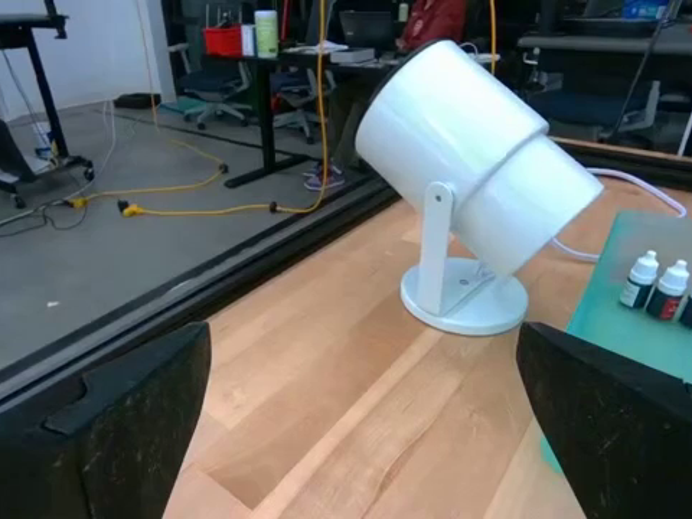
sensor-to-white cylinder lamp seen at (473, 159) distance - 1.0 feet
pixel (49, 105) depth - 7.7 feet
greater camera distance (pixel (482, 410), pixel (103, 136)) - Pixel (103, 136)
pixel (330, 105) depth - 7.5 feet
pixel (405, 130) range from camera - 1.0 feet
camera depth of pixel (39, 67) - 7.1 feet
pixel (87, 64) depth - 11.1 feet
